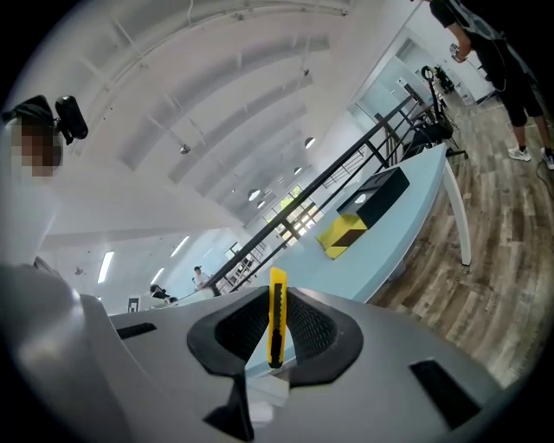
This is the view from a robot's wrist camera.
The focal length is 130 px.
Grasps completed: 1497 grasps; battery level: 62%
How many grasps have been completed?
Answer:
1497 grasps have been completed.
From this vantage point, how far off is the surface at (338, 309)? Reply in plain English.
Answer:
The image puts the surface at (338, 309) at a depth of 2.5 inches.
The small yellow utility knife at (278, 312) from the surface at (338, 309), distance? Reply in plain English.
Answer:
In the real scene, the small yellow utility knife at (278, 312) and the surface at (338, 309) are separated by 2.1 inches, point to point.
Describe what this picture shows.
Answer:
A tilted wide-angle view from a gripper holding a yellow utility knife, with a pale blue table, a dark box, a railing, a wood-look floor and people in a bright white room.
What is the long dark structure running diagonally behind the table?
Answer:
A railing
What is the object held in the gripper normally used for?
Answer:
Cutting things
